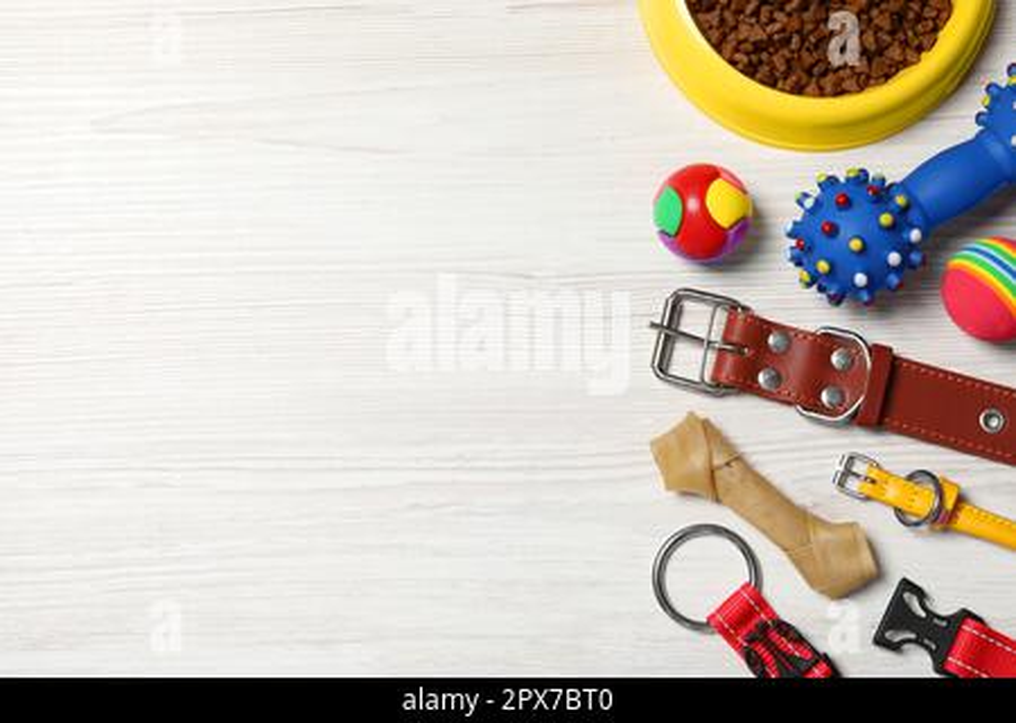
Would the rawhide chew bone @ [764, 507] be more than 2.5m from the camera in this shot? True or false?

False.

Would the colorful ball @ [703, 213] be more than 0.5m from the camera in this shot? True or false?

True.

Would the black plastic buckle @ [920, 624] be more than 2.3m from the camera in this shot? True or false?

False.

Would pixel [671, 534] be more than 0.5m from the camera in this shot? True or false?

True.

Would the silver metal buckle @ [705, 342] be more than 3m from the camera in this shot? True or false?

False.

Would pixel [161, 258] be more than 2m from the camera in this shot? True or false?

False.

